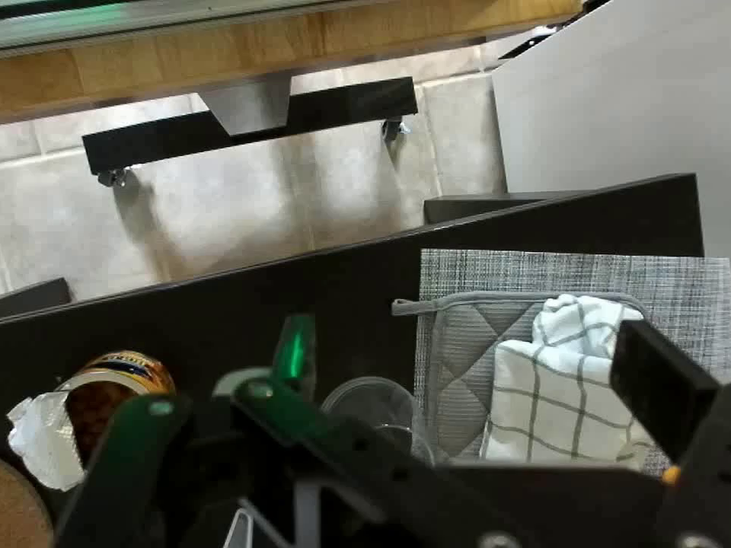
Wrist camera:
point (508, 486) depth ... 9.0 centimeters.
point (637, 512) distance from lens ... 8.5 centimeters.
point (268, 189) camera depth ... 121.2 centimeters.
